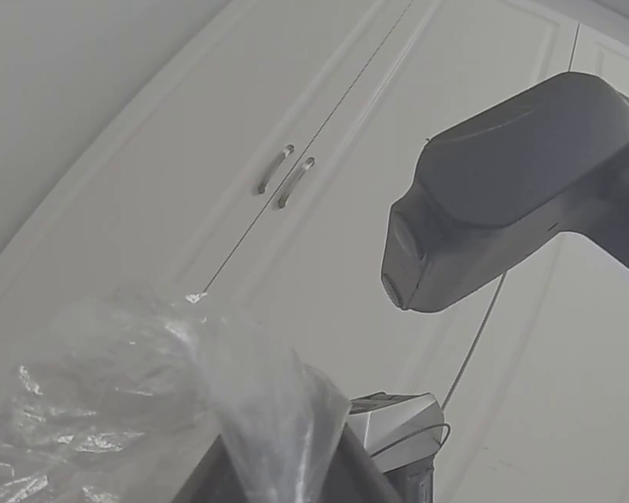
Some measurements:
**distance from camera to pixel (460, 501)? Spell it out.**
fifty-one centimetres

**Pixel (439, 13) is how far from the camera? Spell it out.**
eighty centimetres

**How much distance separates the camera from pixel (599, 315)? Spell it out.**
fifty-nine centimetres

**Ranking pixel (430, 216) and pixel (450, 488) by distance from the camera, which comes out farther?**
pixel (450, 488)

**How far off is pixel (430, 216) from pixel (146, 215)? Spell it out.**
sixty-five centimetres

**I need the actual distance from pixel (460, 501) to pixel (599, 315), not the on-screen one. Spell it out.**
thirty-six centimetres

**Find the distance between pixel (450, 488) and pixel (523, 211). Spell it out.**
fifty-six centimetres

